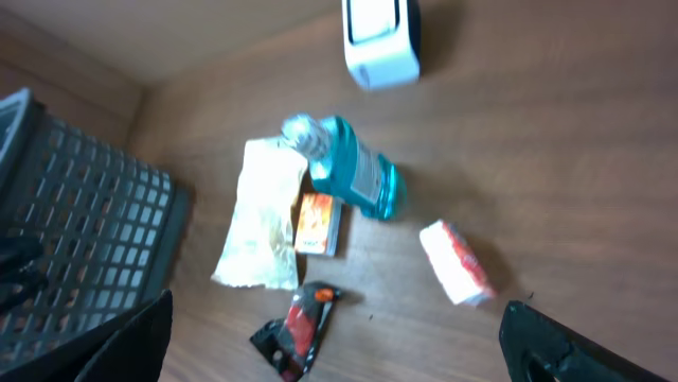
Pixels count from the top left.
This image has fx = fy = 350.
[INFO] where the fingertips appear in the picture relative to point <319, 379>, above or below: Above.
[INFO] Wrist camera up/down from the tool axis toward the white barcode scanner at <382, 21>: Up.
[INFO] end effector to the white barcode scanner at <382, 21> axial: 39.1 cm.
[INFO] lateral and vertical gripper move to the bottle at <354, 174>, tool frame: 1.6 cm to the right, 5.2 cm down.
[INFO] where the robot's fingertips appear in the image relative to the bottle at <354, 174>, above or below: Below.
